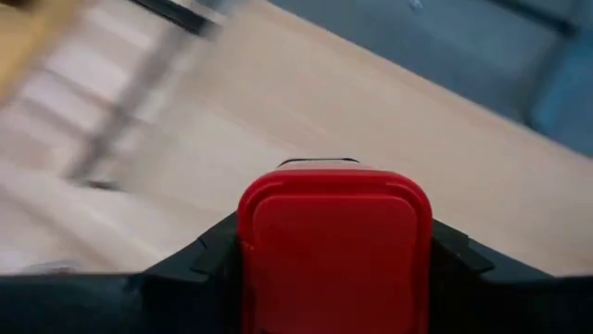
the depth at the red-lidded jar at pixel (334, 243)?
0.073 m
